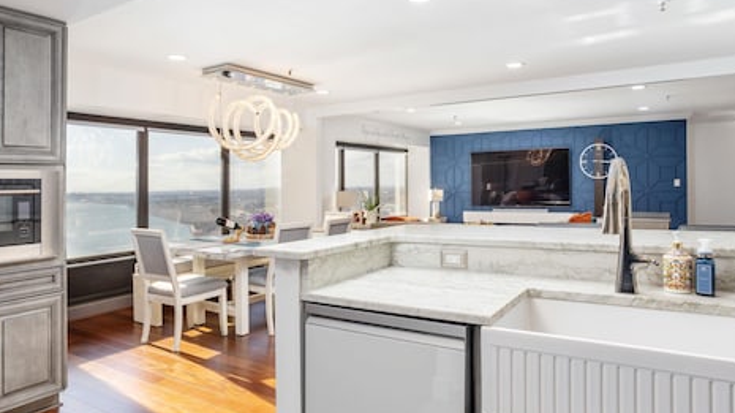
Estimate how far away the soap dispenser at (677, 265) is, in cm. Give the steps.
Edges: (677, 237), (677, 293)
Physical size: about 18.1 cm
Size in pixels = 293 - 237 = 56 px
Focal length: about 510 px
Distance from the camera = focal length * physical size / size in pixels = 510 * 18.1 / 56 = 164.8 cm
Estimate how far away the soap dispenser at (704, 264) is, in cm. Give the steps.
Edges: (705, 238), (705, 296)
Physical size: about 18.0 cm
Size in pixels = 296 - 238 = 58 px
Distance from the camera = focal length * physical size / size in pixels = 510 * 18.0 / 58 = 158.3 cm
